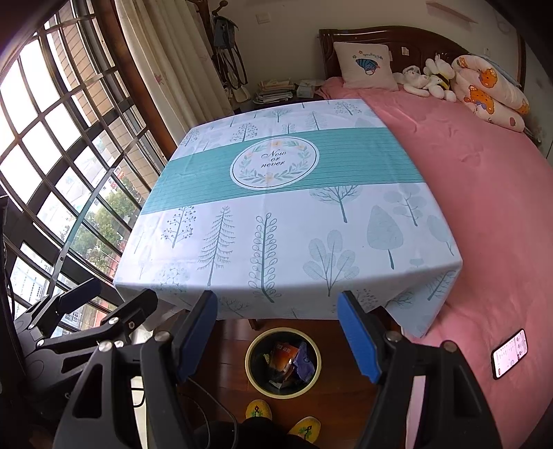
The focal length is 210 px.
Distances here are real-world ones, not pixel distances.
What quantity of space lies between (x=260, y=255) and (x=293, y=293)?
0.077 meters

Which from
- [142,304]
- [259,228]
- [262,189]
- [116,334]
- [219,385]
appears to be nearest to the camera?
[116,334]

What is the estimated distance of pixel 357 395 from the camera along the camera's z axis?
0.635m

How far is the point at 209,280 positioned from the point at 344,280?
200 mm

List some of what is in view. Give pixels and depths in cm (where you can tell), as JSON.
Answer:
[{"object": "round trash bin", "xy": [251, 363], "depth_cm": 60.2}, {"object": "lit phone", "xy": [510, 354]}, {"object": "pink sheet", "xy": [484, 207]}, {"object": "table", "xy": [294, 242], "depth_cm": 32.2}]

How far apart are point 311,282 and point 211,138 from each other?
561 mm

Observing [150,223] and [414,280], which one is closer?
[414,280]

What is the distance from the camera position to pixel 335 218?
0.330 m

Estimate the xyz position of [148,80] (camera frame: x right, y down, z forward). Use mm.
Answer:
(-543, -661, 579)

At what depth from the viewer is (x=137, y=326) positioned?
4.19 inches

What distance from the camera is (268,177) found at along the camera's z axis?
1.388ft

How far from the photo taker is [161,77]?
1.933 ft

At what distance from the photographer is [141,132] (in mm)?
766

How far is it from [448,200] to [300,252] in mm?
497

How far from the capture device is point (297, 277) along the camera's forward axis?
0.287 metres

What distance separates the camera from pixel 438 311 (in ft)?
0.992

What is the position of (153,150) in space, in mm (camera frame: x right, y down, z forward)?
(-615, -434, 860)

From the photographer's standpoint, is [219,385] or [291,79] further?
[291,79]
